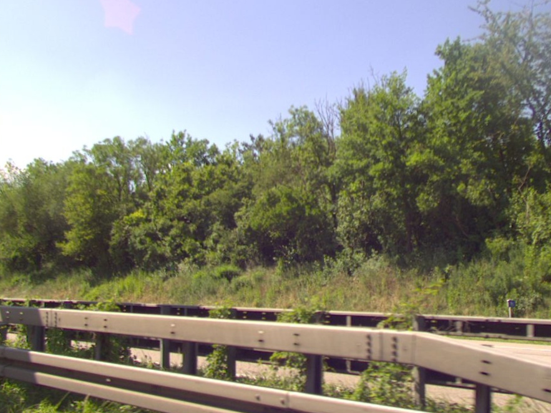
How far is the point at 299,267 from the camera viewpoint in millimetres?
39448

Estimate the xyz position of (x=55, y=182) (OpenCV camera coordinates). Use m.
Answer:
(-20.33, -2.07, 58.50)

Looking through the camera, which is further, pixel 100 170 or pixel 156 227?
pixel 100 170

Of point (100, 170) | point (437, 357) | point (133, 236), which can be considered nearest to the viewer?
point (437, 357)

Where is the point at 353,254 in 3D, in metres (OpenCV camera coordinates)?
(4.78, 2.86, 37.92)

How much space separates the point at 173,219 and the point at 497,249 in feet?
82.4

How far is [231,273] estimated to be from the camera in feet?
135

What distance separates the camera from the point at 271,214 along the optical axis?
135 feet

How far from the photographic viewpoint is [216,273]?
134 ft

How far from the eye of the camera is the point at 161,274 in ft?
151

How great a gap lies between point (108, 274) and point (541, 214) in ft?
118

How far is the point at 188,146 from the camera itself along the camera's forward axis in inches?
2456

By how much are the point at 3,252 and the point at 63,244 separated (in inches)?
368

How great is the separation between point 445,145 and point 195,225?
1849 cm

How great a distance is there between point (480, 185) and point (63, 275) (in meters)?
41.2

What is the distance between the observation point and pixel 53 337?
10.1 meters

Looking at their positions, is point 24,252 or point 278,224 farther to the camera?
point 24,252

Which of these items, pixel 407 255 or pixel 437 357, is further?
pixel 407 255

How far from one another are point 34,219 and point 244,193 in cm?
2223

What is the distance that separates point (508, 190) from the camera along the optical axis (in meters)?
37.1

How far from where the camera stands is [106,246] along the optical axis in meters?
54.8

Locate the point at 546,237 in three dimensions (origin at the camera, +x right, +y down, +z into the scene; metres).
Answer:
(12.61, 1.39, 28.69)

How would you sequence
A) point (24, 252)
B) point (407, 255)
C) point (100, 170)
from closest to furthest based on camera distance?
point (407, 255)
point (100, 170)
point (24, 252)
